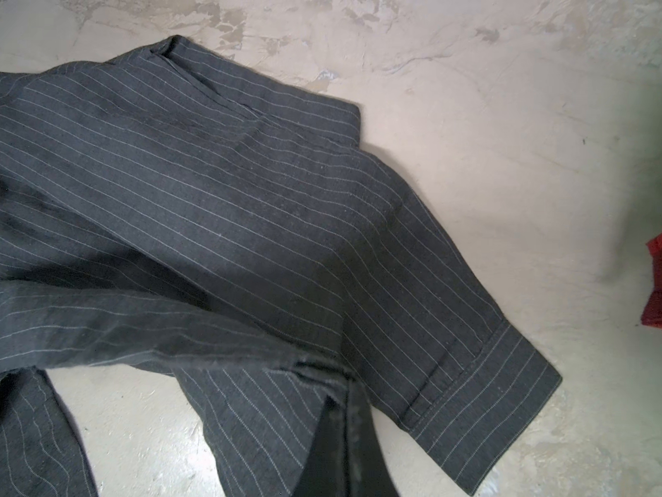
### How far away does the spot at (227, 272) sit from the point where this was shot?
Around 22.2 centimeters

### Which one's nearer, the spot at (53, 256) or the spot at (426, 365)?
The spot at (426, 365)

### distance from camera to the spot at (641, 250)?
Around 20.1 centimeters

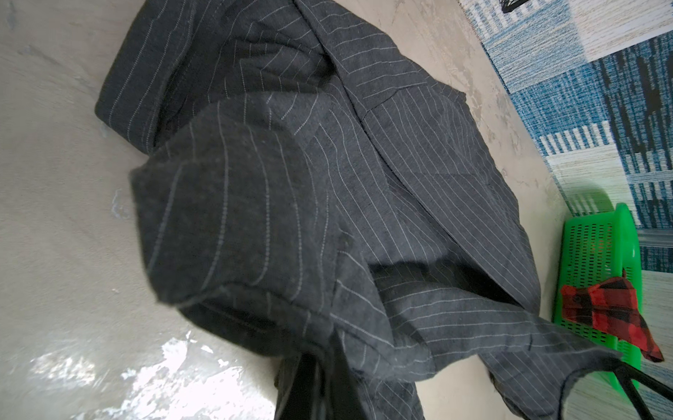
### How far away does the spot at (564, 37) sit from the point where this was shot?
Around 41.2 centimeters

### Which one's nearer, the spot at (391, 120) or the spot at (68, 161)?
The spot at (68, 161)

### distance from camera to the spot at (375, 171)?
Around 23.9 centimeters

